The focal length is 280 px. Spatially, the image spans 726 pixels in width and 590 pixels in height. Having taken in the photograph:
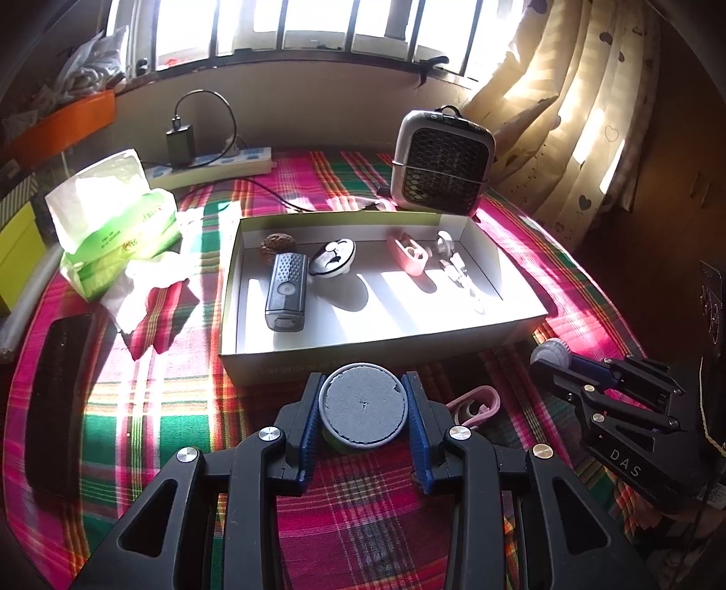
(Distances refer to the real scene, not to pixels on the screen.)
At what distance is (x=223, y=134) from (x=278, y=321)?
513 millimetres

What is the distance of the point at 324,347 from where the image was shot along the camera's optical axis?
0.146m

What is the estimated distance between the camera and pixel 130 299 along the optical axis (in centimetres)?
17.6

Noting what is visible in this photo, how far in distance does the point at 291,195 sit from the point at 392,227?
149 mm

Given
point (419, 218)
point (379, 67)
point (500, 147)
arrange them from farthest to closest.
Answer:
point (500, 147), point (379, 67), point (419, 218)

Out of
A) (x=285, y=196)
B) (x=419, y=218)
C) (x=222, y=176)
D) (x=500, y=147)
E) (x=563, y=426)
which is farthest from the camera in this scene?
(x=500, y=147)

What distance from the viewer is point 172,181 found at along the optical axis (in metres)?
0.329

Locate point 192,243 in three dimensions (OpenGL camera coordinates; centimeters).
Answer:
(-17.8, 6.9, -24.8)

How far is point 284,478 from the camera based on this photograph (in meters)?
0.064

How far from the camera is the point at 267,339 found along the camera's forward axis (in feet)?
0.608

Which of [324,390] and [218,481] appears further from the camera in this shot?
[324,390]

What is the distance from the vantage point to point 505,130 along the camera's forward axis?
44.6cm

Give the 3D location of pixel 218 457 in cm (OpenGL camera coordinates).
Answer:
(-4.4, -4.5, -6.9)

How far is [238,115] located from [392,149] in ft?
1.153

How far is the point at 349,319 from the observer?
20.8 centimetres

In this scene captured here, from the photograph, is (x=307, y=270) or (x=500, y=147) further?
(x=500, y=147)

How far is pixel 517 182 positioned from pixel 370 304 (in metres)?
0.706

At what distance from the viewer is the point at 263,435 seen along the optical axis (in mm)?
75

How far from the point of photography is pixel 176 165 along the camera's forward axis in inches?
13.16

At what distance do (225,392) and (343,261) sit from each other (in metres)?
0.130

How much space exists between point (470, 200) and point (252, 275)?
0.867 feet

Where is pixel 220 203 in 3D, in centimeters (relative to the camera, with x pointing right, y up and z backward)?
(-18.2, 13.6, -30.9)

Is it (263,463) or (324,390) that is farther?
(324,390)
